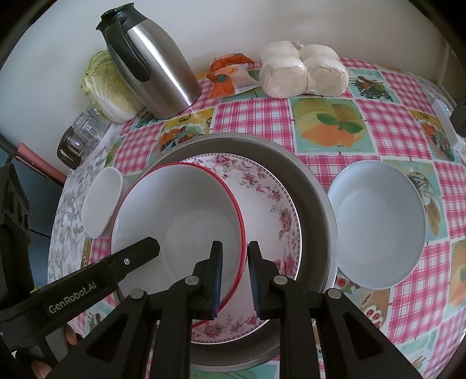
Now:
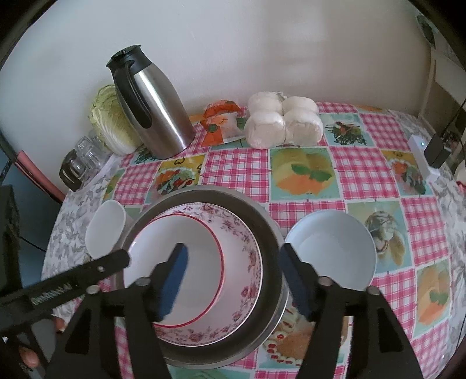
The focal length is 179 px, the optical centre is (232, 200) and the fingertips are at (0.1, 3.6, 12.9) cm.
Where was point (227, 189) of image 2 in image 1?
[246, 136]
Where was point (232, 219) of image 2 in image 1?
[255, 170]
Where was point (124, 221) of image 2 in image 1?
[121, 187]
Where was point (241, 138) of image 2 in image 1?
[256, 87]
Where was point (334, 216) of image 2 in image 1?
[378, 169]
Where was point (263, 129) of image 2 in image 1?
[281, 74]
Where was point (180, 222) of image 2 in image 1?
[184, 175]
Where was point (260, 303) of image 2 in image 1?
[299, 283]
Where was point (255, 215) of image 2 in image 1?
[285, 165]
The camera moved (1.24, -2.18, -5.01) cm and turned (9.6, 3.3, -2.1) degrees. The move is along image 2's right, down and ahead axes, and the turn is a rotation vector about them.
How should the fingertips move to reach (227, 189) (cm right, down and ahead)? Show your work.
In image 1: (246, 136)
Lens distortion: too large to triangulate
Depth: about 23.6 cm
Right of the camera = (x - centre x) * depth / focal length = (227 - 232) * 23.6 / 179 = -0.7 cm
Down from the camera = (y - centre y) * depth / focal length = (189 - 200) * 23.6 / 179 = -1.5 cm
From the fingertips = (right, down, depth) - fingertips = (-0.7, -1.5, 23.6) - (0.1, 3.6, 12.9) = (-0.8, -5.1, 10.7) cm
Is that point where the fingertips would close? no
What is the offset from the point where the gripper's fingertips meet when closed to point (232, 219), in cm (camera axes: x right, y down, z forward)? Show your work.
In image 1: (255, 170)
Lens distortion: small
Corrected for the turn = (255, 170) rotated by (-9.6, -3.3, 2.1) degrees = (245, 201)
Parallax in y = 201 - 219 = -18 px
Pixels from centre = 201 - 200 = 1 px
Depth = (focal length * move down - pixels from centre * move ahead) / parallax = (179 * (-2.18) - 1 * (-5.01)) / (-18) = (-390.22 - (-5.01)) / (-18) = -385.21 / (-18) = 21.4 cm
Right of the camera = (x - centre x) * depth / focal length = (232 - 232) * 21.4 / 179 = 0.0 cm
Down from the camera = (y - centre y) * depth / focal length = (219 - 200) * 21.4 / 179 = 2.3 cm
From the fingertips = (right, down, depth) - fingertips = (0.0, 2.3, 21.4) - (0.1, 3.6, 12.9) = (-0.1, -1.3, 8.5) cm
Is that point where the fingertips would close? no
